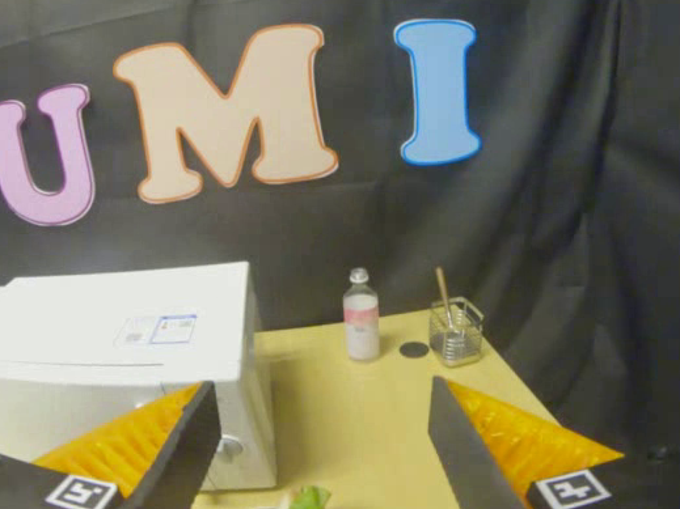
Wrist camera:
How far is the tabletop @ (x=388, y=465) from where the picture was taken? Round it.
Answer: approx. 50 centimeters
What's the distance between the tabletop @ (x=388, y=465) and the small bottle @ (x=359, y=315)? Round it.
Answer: approx. 29 centimeters
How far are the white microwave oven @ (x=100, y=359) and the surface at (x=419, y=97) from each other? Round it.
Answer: approx. 65 centimeters
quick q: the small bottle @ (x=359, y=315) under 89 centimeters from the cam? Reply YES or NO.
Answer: YES
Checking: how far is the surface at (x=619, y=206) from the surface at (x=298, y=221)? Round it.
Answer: approx. 67 centimeters
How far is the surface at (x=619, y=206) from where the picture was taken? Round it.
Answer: approx. 74 centimeters
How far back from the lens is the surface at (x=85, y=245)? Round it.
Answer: approx. 72 centimeters
